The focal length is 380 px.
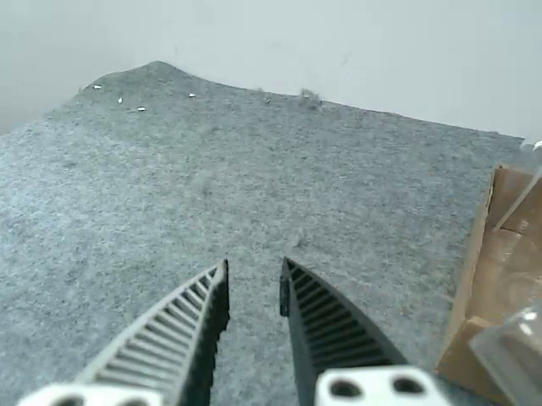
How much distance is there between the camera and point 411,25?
0.415 metres

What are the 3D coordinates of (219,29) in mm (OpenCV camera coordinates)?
(-69, -235, 525)

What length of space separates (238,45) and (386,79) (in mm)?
202

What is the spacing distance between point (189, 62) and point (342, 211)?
0.380m

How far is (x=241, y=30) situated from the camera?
51.1 cm

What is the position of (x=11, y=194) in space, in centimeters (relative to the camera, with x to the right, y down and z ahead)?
(-22.5, -0.8, 33.5)

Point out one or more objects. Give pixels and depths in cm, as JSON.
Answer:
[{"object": "wall", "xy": [339, 32], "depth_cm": 45.5}]

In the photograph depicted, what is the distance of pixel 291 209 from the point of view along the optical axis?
32.2 cm

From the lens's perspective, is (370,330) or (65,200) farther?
(65,200)

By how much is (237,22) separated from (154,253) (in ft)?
1.174

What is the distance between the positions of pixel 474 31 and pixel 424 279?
0.911 feet

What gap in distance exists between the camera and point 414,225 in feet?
1.008

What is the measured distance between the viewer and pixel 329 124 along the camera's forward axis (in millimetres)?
432

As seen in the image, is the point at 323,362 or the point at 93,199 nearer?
the point at 323,362

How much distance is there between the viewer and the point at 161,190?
34.0cm

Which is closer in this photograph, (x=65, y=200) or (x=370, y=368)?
(x=370, y=368)

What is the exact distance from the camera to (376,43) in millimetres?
444

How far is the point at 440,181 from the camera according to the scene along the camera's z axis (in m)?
0.352
